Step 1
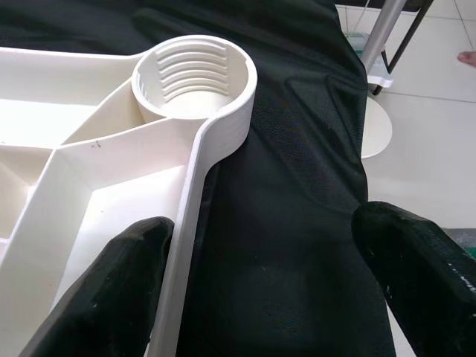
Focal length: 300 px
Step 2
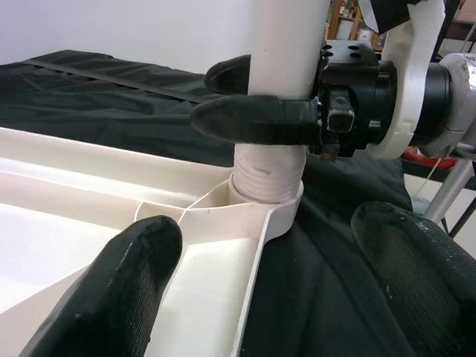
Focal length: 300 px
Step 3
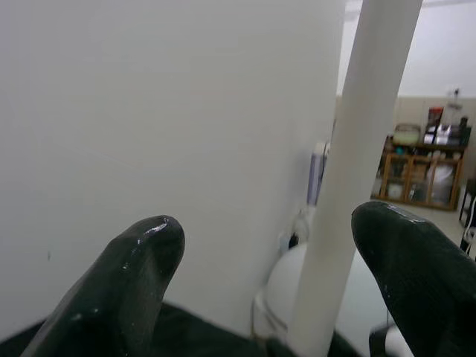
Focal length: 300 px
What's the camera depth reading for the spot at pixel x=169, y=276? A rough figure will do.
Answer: Approximately 4 inches.
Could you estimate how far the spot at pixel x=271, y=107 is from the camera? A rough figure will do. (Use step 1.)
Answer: Close to 7 inches.
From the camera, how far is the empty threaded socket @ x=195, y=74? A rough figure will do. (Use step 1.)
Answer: 6 inches, roughly.
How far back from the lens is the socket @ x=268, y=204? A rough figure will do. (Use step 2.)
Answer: Depth: 9 inches.
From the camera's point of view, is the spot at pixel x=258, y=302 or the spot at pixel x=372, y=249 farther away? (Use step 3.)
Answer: The spot at pixel x=258, y=302 is farther.
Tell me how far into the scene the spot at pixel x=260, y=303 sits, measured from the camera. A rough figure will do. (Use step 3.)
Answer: I'd estimate 43 inches.
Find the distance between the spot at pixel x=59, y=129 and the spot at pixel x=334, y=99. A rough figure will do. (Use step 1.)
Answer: 6 inches
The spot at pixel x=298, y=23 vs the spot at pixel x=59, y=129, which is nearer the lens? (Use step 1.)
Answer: The spot at pixel x=59, y=129 is nearer the lens.
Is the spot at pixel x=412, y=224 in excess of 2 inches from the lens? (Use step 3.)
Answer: yes
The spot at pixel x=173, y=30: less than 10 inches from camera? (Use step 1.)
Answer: yes
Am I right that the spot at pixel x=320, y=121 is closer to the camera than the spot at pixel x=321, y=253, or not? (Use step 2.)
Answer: yes
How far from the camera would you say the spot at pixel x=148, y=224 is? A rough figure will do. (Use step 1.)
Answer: I'd say 3 inches.
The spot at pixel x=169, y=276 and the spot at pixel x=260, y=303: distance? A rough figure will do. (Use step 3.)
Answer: I get 42 inches.
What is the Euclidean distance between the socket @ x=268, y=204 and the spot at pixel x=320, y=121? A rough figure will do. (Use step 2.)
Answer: Straight line: 3 inches.
